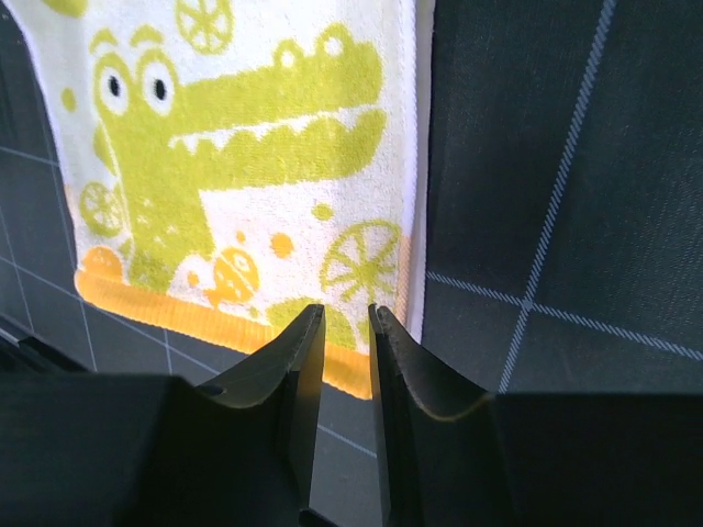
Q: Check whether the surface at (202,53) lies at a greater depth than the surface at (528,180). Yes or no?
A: Yes
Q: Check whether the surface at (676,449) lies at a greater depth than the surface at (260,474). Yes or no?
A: No
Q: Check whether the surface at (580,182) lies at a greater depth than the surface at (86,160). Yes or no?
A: No
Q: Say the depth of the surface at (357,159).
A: ~16.8 cm
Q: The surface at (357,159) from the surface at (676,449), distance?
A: ~14.8 cm
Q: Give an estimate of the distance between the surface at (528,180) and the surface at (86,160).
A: ~25.2 cm
